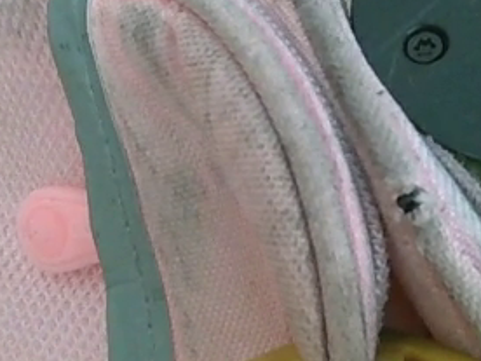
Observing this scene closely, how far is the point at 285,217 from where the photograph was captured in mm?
79

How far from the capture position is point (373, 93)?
8.0 cm

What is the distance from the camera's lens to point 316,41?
0.279ft

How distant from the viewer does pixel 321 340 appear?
0.254 ft

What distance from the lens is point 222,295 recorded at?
0.344 feet

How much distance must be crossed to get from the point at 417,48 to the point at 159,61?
34 millimetres

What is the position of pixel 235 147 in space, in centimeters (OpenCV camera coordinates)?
(0.0, -0.4, 8.3)

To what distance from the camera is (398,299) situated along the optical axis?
82 millimetres

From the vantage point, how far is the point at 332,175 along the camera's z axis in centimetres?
7.8

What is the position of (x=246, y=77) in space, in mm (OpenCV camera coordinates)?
(1, -13, 84)

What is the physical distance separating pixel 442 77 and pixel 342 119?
0.01m

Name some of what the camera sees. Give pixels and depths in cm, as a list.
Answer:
- backpack (316, 208): 7.7 cm

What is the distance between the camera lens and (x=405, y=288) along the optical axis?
0.08 metres

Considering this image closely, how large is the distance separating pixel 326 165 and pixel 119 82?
1.43 inches
